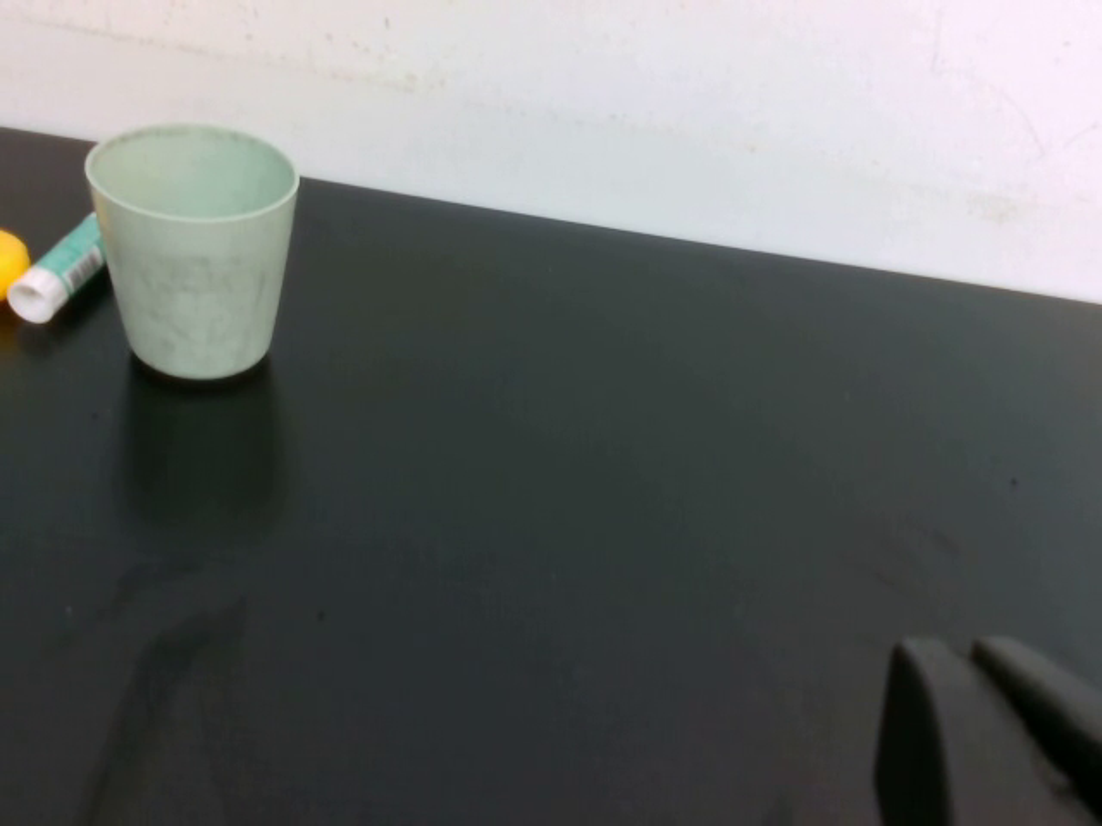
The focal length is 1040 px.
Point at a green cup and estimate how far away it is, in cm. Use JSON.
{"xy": [193, 202], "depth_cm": 46.6}
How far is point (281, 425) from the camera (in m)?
0.446
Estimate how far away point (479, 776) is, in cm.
33.7
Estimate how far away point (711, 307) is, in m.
0.590
